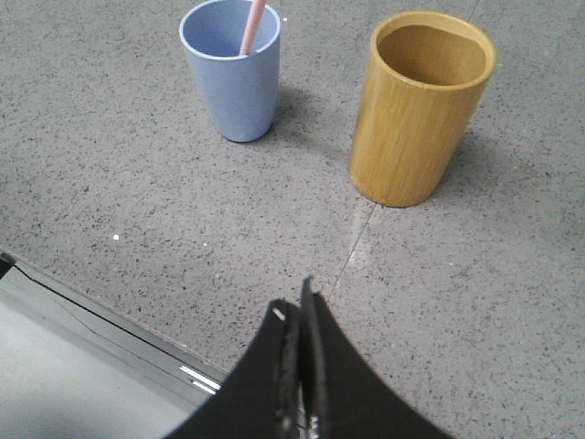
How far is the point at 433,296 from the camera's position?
13.38 inches

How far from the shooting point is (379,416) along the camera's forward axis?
0.07 meters

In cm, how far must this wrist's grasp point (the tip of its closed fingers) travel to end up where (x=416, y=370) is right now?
22.5

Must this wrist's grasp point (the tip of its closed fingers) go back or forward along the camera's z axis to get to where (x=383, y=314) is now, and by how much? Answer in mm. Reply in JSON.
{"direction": "forward", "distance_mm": 216}

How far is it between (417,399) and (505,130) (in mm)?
269

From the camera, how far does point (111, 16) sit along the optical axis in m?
0.54

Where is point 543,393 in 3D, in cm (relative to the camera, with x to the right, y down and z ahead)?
(16.9, 12.3, 30.1)

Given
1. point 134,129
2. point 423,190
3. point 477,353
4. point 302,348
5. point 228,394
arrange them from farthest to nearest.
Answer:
1. point 134,129
2. point 423,190
3. point 477,353
4. point 302,348
5. point 228,394

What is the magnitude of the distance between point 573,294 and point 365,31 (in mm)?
344

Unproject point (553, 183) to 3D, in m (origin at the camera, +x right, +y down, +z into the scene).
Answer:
(0.231, -0.022, 0.398)

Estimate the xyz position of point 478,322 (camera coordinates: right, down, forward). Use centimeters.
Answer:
(13.7, 8.2, 32.9)

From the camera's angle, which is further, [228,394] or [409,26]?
[409,26]

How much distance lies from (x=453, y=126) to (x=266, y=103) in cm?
15.7

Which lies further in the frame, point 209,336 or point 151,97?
point 151,97

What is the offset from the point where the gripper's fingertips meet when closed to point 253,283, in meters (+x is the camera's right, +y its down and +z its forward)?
(-0.031, 0.025, 0.230)

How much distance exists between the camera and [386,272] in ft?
1.15

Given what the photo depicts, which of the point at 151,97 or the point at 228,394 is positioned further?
the point at 151,97

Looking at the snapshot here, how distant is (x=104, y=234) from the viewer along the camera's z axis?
0.37m

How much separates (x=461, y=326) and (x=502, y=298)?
41mm

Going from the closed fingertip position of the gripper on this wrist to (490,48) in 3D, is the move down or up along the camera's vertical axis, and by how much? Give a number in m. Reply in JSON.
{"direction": "up", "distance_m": 0.136}

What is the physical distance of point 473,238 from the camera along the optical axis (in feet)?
1.21

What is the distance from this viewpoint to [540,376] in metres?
0.31

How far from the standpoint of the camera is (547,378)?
30.7cm

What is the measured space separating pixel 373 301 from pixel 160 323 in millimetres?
158

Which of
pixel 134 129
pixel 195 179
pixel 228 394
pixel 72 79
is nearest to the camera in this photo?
pixel 228 394

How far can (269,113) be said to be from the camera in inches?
15.97

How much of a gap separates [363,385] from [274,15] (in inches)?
13.17
